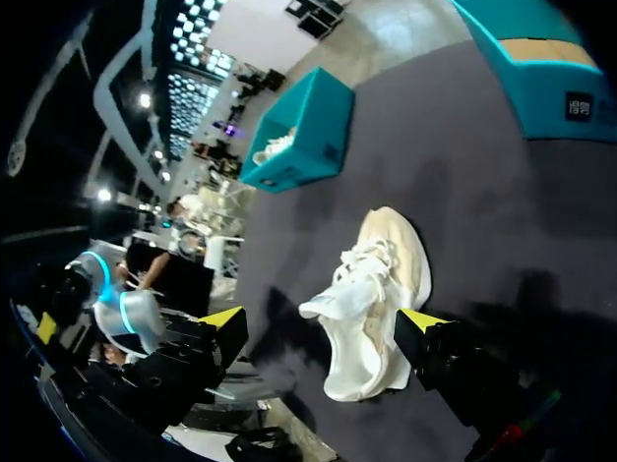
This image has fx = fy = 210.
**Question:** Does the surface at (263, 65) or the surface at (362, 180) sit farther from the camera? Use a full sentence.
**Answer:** Of the surface at (263, 65) and the surface at (362, 180), the one with the larger depth is the surface at (263, 65).

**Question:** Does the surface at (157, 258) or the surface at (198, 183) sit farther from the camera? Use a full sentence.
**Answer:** Of the surface at (157, 258) and the surface at (198, 183), the one with the larger depth is the surface at (198, 183).

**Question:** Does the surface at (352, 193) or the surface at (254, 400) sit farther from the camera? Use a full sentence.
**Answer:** Of the surface at (352, 193) and the surface at (254, 400), the one with the larger depth is the surface at (254, 400).

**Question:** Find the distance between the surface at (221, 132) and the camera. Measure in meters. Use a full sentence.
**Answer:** The surface at (221, 132) sits 5.85 m from the camera.

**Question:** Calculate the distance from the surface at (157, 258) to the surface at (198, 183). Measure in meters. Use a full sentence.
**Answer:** The distance from the surface at (157, 258) to the surface at (198, 183) is 5.62 m.

